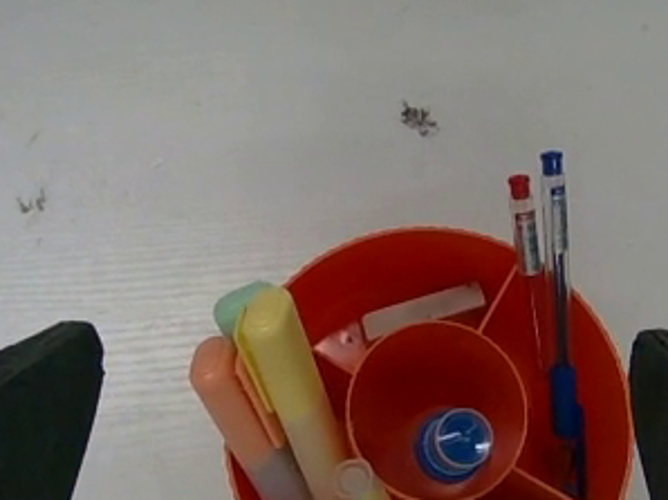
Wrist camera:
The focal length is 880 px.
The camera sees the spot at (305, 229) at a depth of 437 millimetres.
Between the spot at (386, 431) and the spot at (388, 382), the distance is 17 millimetres.
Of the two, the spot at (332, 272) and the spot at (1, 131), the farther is the spot at (1, 131).
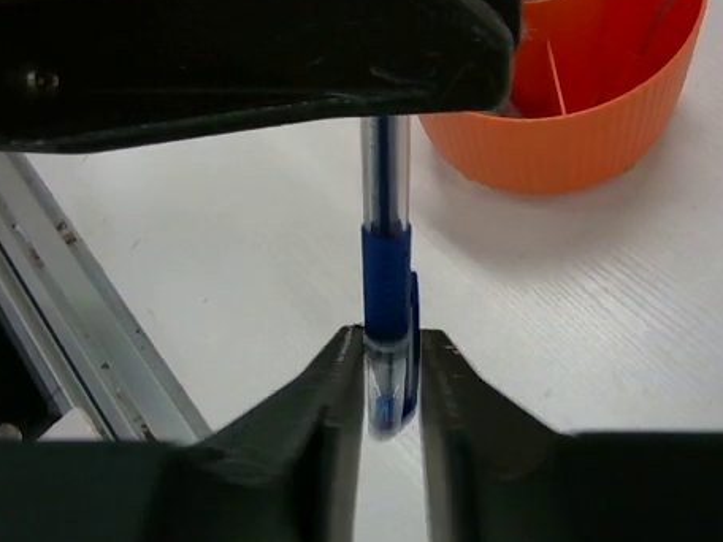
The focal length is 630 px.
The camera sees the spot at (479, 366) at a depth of 325 millimetres.
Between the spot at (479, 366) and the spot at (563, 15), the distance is 174 millimetres.
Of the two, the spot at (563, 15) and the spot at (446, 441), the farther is the spot at (563, 15).
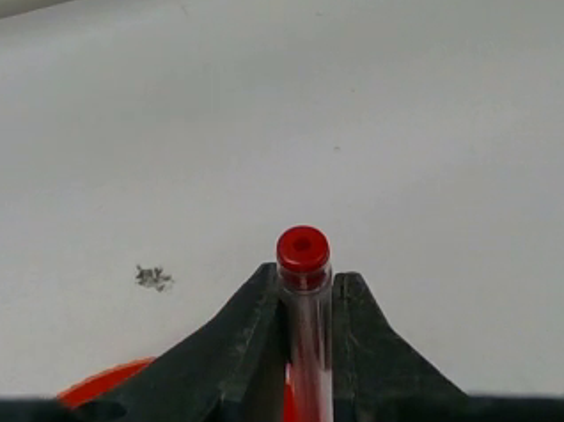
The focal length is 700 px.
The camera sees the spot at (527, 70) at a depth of 473 millimetres.
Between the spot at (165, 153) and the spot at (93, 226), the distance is 65 millimetres.
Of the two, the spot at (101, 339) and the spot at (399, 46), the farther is the spot at (399, 46).
